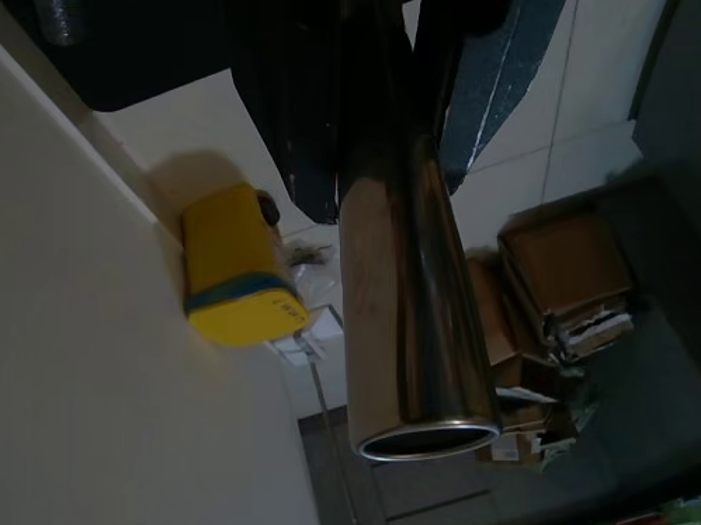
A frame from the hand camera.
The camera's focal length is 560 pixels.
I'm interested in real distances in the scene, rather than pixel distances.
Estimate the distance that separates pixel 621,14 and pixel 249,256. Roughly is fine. ~0.74 meters
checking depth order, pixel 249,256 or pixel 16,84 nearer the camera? pixel 16,84
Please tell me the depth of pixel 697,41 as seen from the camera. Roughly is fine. ~0.91 meters
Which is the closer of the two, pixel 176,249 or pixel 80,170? pixel 80,170
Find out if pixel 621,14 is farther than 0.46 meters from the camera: yes
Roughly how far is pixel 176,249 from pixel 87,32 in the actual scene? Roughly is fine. ~0.39 meters
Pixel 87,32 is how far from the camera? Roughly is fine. ~0.71 meters
